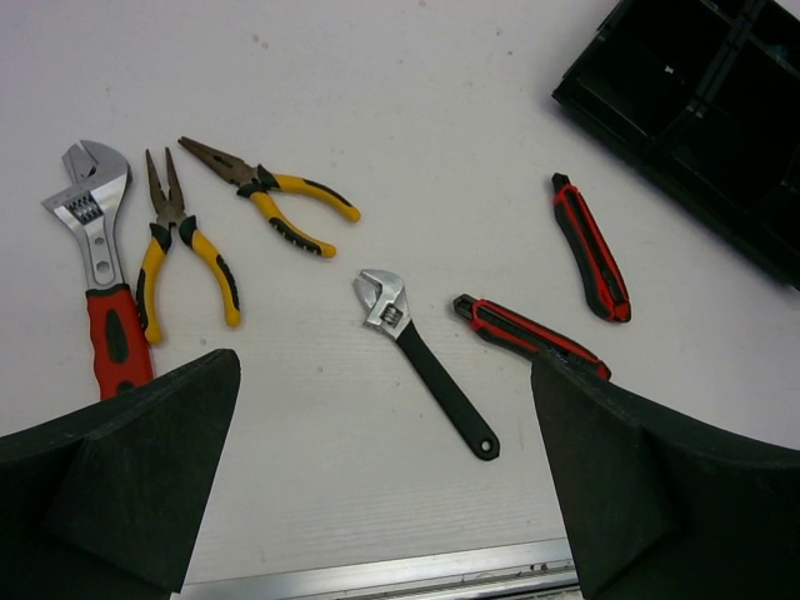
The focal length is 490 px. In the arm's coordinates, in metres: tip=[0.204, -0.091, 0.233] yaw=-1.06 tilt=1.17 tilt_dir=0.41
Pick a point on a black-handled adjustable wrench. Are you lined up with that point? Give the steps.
Black-handled adjustable wrench: pixel (428, 365)
Where the gripper would land if lowered straight down: (325, 411)
Error right in the image ~ 0.082 m
Error up in the image ~ 0.039 m
Image right, in the arm's axes = (cos(yaw), sin(yaw)) = (cos(-1.06), sin(-1.06)) = (0.489, -0.872)
Image up, in the arm's axes = (-sin(yaw), cos(yaw)) = (0.872, 0.489)
Move = error right * image right + error up * image up = 0.082 * (0.489, -0.872) + 0.039 * (0.872, 0.489) = (0.074, -0.052) m
Goal = tip + move = (0.204, -0.091) + (0.074, -0.052) = (0.278, -0.143) m
Distance to move = sqrt(0.074**2 + (-0.052)**2) = 0.090 m
Lined up (within 0.02 m)? 0.090 >= 0.02, so no
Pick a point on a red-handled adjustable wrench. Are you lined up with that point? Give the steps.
Red-handled adjustable wrench: pixel (98, 269)
Where the gripper would land if lowered straight down: (325, 411)
Error right in the image ~ -0.176 m
Error up in the image ~ 0.102 m
Image right, in the arm's axes = (cos(yaw), sin(yaw)) = (cos(-1.06), sin(-1.06)) = (0.489, -0.872)
Image up, in the arm's axes = (-sin(yaw), cos(yaw)) = (0.872, 0.489)
Move = error right * image right + error up * image up = -0.176 * (0.489, -0.872) + 0.102 * (0.872, 0.489) = (0.003, 0.203) m
Goal = tip + move = (0.204, -0.091) + (0.003, 0.203) = (0.207, 0.112) m
Distance to move = sqrt(0.003**2 + 0.203**2) = 0.203 m
Lined up (within 0.02 m)? 0.203 >= 0.02, so no
